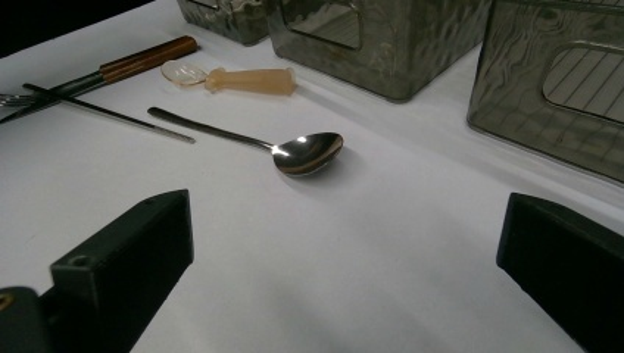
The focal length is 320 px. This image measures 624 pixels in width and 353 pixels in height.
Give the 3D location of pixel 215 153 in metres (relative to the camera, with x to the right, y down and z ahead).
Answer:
(-0.065, -0.015, 0.218)

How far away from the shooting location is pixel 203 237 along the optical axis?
0.171 metres

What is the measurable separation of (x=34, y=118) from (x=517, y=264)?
391mm

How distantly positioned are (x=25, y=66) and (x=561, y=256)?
53.7cm

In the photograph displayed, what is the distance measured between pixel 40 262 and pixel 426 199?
0.709 feet

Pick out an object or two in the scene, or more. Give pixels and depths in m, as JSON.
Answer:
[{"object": "steel spoon", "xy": [309, 153], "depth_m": 0.185}]

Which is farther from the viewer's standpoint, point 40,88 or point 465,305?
point 40,88

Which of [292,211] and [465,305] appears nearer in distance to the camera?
[465,305]

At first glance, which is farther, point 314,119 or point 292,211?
point 314,119

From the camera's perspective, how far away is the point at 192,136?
23.7cm

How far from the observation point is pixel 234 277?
15.2cm

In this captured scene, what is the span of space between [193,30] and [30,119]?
19.4cm

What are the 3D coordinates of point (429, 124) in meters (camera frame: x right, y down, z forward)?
(0.075, -0.034, 0.206)

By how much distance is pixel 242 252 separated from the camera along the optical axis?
0.161 m

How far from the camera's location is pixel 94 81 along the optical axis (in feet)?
1.042

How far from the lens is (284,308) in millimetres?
138

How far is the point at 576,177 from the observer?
0.163 m

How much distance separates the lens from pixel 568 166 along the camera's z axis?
0.550ft
